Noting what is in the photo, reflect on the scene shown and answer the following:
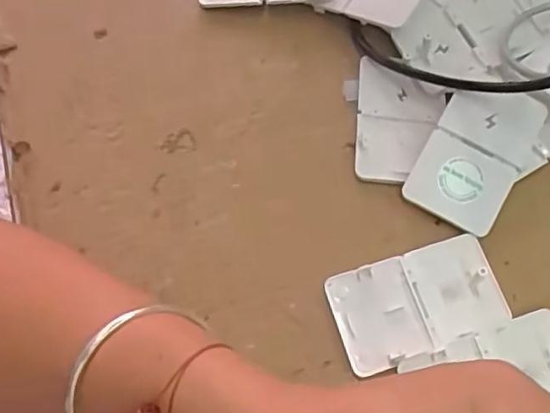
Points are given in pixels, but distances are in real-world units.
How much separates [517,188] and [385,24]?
0.409 feet

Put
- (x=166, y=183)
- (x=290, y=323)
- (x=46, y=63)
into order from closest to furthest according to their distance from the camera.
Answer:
(x=290, y=323)
(x=166, y=183)
(x=46, y=63)

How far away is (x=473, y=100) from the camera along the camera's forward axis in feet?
1.09

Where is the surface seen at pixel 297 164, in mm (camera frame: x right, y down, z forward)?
(14, -24, 350)

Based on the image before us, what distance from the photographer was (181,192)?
1.140ft

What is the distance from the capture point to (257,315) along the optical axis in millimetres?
317

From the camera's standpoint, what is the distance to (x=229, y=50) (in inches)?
15.47

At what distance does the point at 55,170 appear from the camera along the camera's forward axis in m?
0.35

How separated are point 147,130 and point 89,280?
0.12 meters

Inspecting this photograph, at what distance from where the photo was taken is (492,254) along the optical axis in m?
0.32

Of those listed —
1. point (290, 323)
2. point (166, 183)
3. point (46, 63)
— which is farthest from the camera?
point (46, 63)

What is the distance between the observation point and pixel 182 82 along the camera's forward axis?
0.38 m

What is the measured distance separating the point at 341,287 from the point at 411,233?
4.9 cm

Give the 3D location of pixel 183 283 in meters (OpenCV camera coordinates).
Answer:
(-0.045, 0.039, 0.327)

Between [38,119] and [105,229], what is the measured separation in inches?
3.18

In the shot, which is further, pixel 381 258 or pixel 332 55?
pixel 332 55

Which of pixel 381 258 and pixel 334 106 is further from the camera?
pixel 334 106

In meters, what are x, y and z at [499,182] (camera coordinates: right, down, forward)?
(0.124, -0.013, 0.326)

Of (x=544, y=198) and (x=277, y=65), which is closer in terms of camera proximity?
(x=544, y=198)

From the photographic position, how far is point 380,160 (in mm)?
343

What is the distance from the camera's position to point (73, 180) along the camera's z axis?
351 millimetres

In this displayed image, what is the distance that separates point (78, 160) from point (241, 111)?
3.63 inches

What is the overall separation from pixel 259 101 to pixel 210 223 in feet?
0.27
